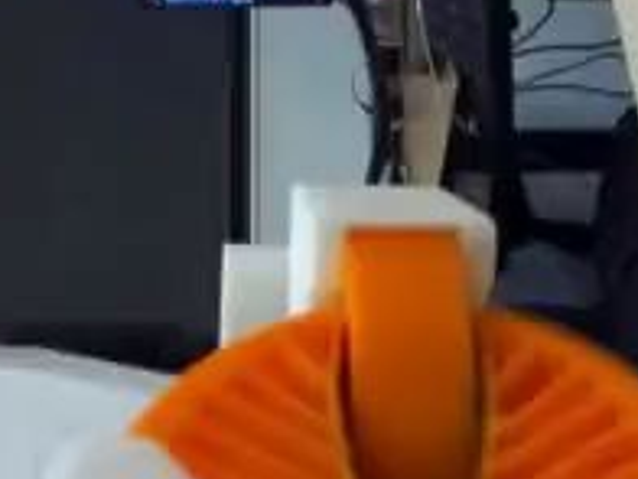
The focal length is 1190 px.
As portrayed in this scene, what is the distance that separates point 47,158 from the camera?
2.95 metres

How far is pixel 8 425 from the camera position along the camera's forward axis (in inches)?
12.39

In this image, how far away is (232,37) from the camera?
3.05 metres

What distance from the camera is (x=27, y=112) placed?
3.02m

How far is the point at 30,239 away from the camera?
2.83 metres

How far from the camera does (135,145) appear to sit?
9.724 ft

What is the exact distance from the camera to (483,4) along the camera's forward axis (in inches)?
36.49

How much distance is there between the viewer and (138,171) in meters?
2.92
